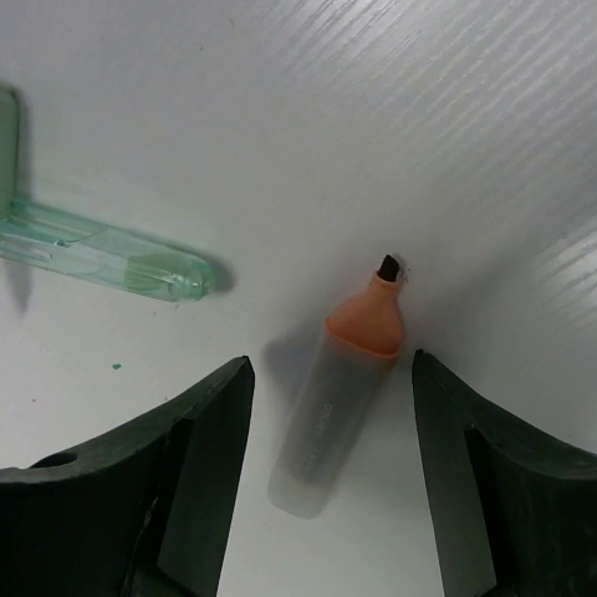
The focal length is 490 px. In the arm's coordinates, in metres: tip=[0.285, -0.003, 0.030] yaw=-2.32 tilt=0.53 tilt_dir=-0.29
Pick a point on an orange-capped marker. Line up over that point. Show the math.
Orange-capped marker: pixel (362, 342)
Where the gripper would land: (335, 360)
Offset right in the picture ≈ 0.008 m
Offset up in the picture ≈ 0.007 m
Picture right, in the arm's axes = (cos(yaw), sin(yaw)) = (cos(-2.32), sin(-2.32)) = (-0.681, -0.732)
Picture up, in the arm's axes = (-sin(yaw), cos(yaw)) = (0.732, -0.681)
Move = offset right * picture right + offset up * picture up = 0.008 * (-0.681, -0.732) + 0.007 * (0.732, -0.681) = (0.000, -0.011) m
New position = tip + move = (0.285, -0.003) + (0.000, -0.011) = (0.285, -0.014) m
Length of the move = sqrt(0.000^2 + (-0.011)^2) = 0.011 m
Lined up already (within 0.02 m)? 0.011 < 0.02, so yes
